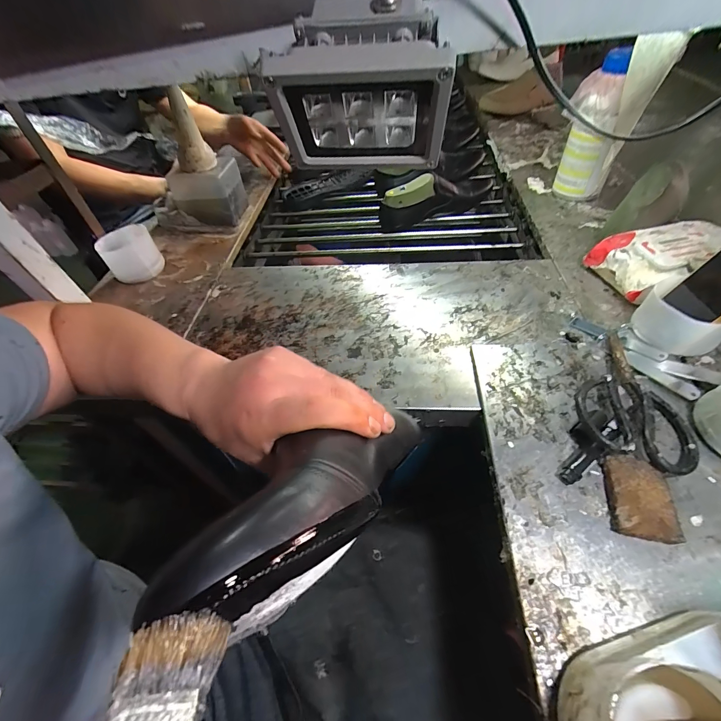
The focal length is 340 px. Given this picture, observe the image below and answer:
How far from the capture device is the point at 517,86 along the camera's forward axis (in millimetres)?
1035

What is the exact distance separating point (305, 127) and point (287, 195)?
736mm

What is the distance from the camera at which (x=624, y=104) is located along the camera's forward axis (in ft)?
1.15

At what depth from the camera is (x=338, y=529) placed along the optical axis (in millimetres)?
145

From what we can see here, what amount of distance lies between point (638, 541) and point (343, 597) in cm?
30.2

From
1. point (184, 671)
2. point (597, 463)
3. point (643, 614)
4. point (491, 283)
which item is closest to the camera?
point (184, 671)

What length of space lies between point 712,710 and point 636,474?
15.9 centimetres

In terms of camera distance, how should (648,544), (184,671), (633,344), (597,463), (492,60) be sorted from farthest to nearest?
(492,60), (633,344), (597,463), (648,544), (184,671)

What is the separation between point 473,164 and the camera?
34.44 inches

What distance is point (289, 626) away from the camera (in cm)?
35.7

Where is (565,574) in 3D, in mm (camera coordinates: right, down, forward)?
(173, 180, 293)

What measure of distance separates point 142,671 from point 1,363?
0.29m

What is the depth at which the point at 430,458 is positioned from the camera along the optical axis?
520 millimetres

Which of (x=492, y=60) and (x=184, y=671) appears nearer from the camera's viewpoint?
(x=184, y=671)

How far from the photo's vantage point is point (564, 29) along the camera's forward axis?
262 mm

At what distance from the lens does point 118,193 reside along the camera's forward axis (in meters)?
0.96

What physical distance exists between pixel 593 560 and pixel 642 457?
114 mm

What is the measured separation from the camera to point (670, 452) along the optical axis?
351 mm

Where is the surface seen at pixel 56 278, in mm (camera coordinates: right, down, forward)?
(-412, -111, 455)

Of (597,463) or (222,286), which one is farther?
(222,286)

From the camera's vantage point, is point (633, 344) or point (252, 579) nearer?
point (252, 579)

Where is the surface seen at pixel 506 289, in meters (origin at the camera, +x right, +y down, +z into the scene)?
(0.226, -0.111, 0.537)

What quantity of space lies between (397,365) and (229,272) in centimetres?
38.3
